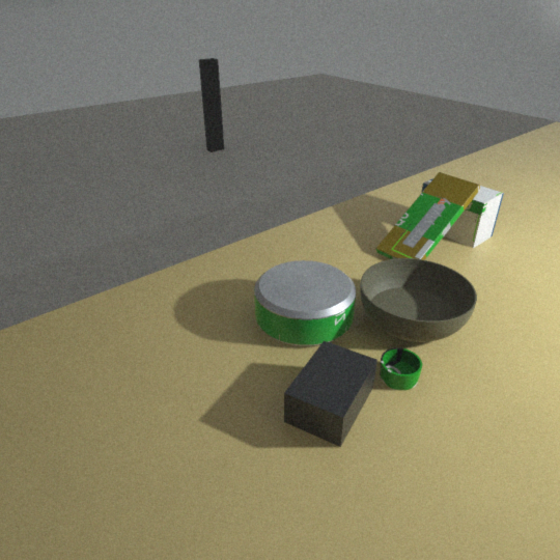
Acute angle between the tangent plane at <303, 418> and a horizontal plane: 90°
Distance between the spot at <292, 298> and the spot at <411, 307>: 11.0 cm
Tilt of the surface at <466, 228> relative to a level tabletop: 90°
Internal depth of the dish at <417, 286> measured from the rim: 2.6 cm
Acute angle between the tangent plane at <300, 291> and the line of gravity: 90°
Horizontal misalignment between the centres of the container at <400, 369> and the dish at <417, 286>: 7.4 cm
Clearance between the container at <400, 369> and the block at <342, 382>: 0.9 cm
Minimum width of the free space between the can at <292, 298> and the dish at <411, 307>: 0.4 cm
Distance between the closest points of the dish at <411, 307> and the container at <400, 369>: 1.4 cm
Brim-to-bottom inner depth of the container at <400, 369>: 1.1 cm
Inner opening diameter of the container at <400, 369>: 2.7 cm
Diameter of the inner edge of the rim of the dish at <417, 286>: 9.3 cm
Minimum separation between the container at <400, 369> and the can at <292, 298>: 4.2 cm
